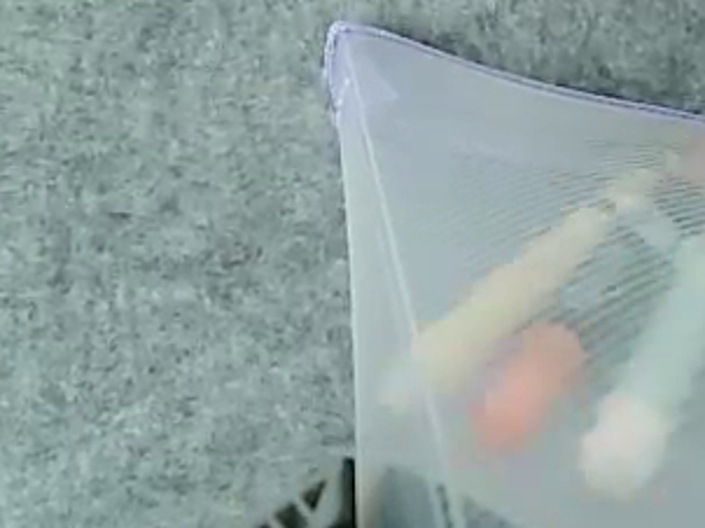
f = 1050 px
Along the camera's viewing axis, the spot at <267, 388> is 26.6 cm out.
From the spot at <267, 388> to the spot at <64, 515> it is 5.7 cm.
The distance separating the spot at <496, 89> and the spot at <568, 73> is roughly 2.3 cm.
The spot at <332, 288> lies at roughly 27.0 cm from the camera.
